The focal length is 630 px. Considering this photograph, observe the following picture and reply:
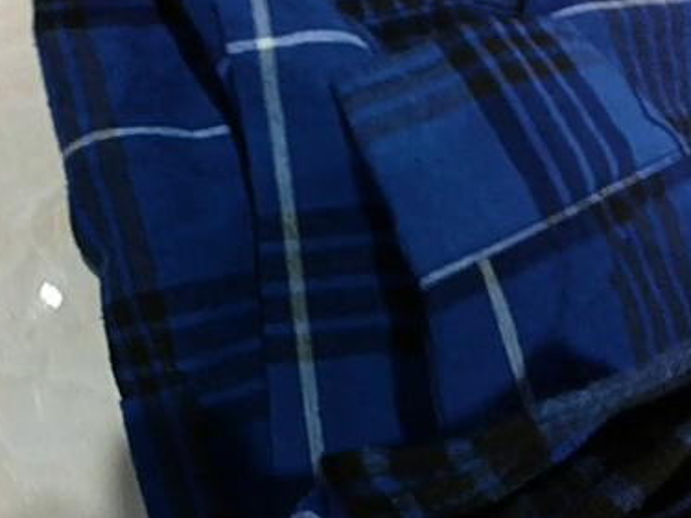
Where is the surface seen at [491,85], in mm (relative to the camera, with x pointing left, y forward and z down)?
(-36, 149, -43)

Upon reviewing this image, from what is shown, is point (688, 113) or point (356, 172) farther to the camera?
point (688, 113)

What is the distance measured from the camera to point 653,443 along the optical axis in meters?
0.11

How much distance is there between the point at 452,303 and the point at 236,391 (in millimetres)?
56

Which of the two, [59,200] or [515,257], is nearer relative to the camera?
[515,257]

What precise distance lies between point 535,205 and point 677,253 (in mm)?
50

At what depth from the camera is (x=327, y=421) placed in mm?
136

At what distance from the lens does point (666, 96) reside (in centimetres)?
19.2

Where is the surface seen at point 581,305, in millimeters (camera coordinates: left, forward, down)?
(-56, 142, 10)

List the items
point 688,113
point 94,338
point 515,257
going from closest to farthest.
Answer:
1. point 515,257
2. point 94,338
3. point 688,113

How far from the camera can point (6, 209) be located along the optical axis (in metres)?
0.17

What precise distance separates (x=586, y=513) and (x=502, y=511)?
0.056ft

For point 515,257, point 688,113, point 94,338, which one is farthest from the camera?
point 688,113

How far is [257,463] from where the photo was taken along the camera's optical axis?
0.14 meters

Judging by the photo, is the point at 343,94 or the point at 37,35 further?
the point at 37,35

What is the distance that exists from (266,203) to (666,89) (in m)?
0.14

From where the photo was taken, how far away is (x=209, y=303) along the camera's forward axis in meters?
0.15

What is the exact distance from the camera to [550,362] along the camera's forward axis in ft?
0.45

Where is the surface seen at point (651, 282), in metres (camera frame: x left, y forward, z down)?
(-0.080, 0.151, 0.005)

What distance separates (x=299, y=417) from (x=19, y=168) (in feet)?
0.37

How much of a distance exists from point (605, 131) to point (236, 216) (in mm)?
99

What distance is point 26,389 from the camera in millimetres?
154

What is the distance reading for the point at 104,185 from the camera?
0.15m
